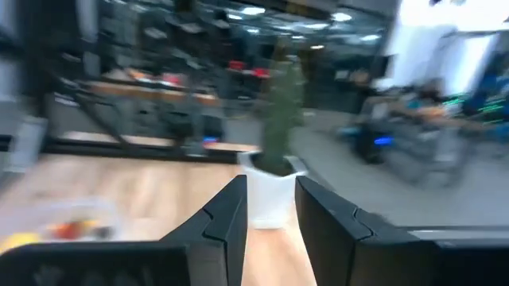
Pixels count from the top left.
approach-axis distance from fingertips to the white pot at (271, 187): 366 mm
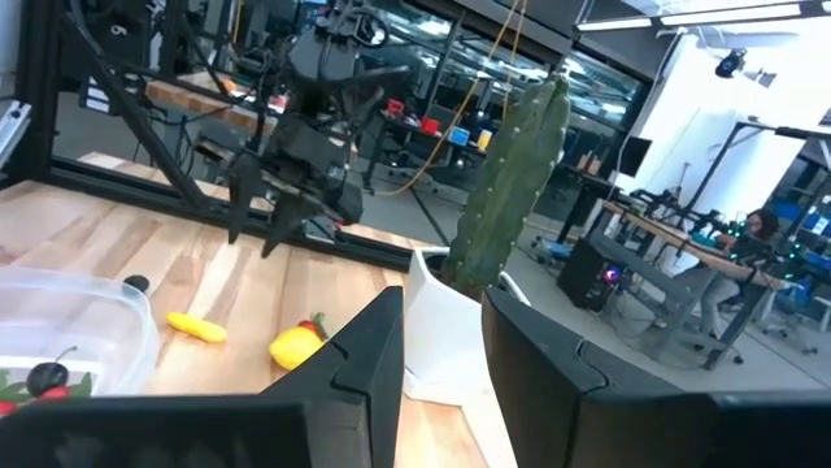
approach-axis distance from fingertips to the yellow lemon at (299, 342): 269 mm
